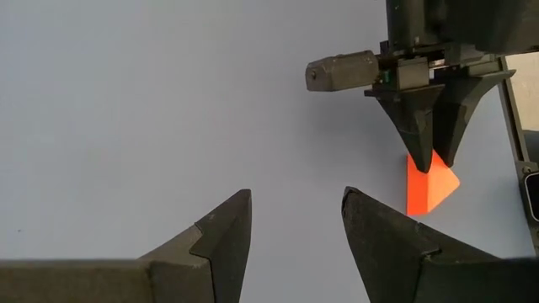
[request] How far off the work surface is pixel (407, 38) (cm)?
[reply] 9.2 centimeters
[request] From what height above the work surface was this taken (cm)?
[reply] 22.2 centimeters
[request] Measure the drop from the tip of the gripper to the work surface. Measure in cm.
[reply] 11.4 centimeters
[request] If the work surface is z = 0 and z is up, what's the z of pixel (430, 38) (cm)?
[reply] 9.4 centimeters
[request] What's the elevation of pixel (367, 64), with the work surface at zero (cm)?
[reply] 8.6 centimeters
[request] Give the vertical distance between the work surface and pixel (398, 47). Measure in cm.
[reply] 8.5 centimeters
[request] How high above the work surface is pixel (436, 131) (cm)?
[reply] 4.4 centimeters
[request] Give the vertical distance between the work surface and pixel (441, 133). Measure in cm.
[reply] 4.6 centimeters
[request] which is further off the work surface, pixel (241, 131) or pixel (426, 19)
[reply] Pixel (426, 19)
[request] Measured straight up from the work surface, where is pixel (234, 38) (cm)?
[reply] 0.0 centimeters
